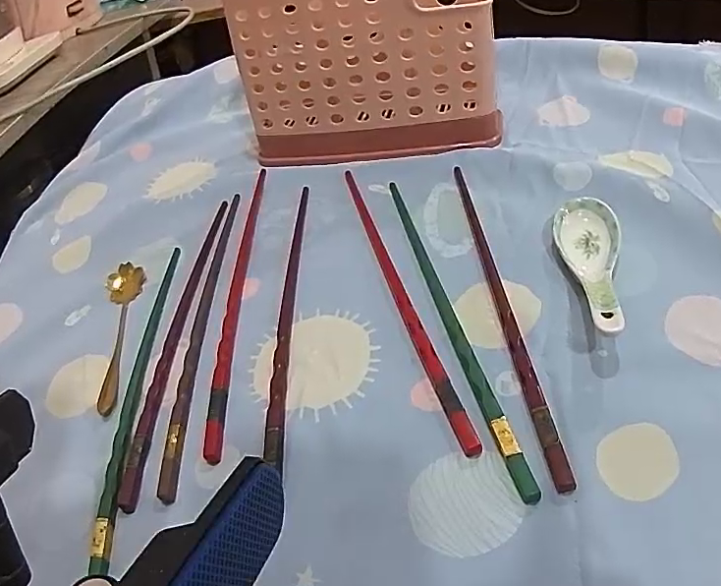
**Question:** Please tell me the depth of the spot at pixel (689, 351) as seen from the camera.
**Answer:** 25.0 cm.

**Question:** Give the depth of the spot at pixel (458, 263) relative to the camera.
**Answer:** 33.2 cm.

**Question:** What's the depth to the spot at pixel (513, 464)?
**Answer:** 23.0 cm.

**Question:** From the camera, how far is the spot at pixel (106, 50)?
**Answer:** 66.2 cm.

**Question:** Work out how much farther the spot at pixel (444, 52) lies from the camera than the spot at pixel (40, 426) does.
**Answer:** 6.9 cm.

